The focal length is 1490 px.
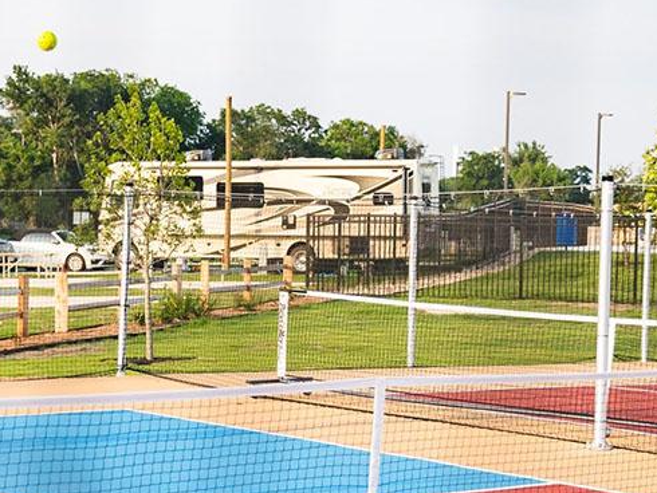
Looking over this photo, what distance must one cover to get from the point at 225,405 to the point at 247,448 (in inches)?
89.4

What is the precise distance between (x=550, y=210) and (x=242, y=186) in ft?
28.6

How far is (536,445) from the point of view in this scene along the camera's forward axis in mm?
11184

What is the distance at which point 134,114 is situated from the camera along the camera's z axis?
82.9ft

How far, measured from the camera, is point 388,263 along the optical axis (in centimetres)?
2507

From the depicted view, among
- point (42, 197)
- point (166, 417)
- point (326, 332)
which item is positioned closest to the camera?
point (166, 417)

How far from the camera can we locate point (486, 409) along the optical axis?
38.2 ft

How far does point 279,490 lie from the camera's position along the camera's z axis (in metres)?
9.10

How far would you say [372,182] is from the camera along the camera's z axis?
100 feet

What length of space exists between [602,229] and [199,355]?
8290 millimetres

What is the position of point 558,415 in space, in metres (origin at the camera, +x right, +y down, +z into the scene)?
(1.76, 1.30, 11.43)

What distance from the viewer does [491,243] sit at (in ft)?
76.6

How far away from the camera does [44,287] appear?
2827cm

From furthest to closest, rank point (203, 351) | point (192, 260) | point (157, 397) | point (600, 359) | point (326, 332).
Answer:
1. point (192, 260)
2. point (326, 332)
3. point (203, 351)
4. point (600, 359)
5. point (157, 397)

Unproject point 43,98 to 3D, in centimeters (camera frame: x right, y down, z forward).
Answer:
(-963, -501, 5002)

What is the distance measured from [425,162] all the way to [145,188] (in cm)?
909

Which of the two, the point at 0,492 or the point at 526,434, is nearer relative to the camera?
the point at 0,492

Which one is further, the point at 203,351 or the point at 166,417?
the point at 203,351

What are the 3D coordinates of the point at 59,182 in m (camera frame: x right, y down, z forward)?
(-8.59, -2.04, 47.28)

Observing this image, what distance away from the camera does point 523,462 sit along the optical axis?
10314mm

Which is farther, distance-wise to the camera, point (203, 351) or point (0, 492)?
point (203, 351)

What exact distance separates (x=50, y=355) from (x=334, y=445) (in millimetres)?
6775

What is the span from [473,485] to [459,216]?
10.6 metres
